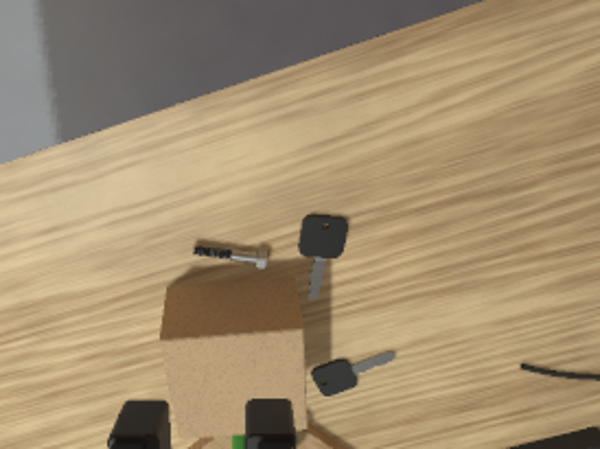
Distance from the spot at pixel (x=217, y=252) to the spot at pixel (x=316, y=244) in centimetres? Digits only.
5.2
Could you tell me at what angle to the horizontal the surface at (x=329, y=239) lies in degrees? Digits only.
1
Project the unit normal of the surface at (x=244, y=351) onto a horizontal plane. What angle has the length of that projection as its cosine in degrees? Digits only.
90
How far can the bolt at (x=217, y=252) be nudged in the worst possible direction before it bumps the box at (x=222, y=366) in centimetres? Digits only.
1.0
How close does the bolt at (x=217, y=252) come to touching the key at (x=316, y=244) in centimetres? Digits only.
1.6
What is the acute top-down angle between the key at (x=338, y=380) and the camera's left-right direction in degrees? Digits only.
24
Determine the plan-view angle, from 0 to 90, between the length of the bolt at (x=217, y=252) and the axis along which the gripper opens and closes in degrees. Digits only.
11
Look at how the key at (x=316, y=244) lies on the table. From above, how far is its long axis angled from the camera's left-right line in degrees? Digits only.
82
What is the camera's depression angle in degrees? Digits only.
60
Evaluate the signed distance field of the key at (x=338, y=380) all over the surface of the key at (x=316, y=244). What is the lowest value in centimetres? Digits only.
4.9
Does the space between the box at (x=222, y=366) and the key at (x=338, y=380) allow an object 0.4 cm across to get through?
yes
